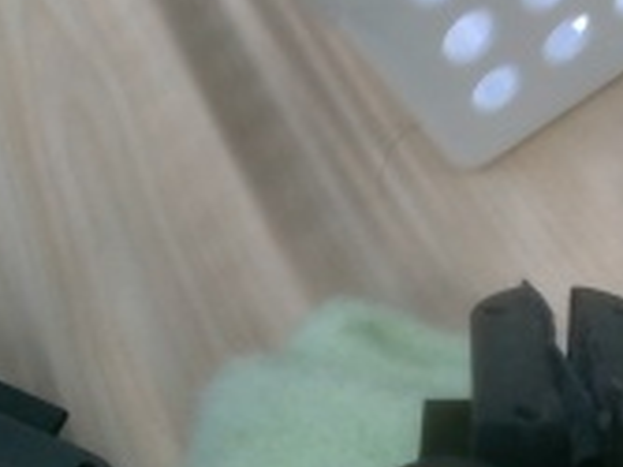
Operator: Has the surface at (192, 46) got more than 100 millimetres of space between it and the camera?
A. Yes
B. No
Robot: A. Yes
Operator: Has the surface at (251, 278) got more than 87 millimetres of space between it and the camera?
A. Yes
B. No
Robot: A. Yes
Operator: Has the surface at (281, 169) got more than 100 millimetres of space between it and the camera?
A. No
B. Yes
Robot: B. Yes
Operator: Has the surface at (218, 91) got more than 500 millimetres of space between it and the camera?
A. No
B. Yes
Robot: A. No
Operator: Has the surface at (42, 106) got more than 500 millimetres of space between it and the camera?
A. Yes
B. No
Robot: B. No
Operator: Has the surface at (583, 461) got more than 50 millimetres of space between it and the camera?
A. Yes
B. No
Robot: A. Yes
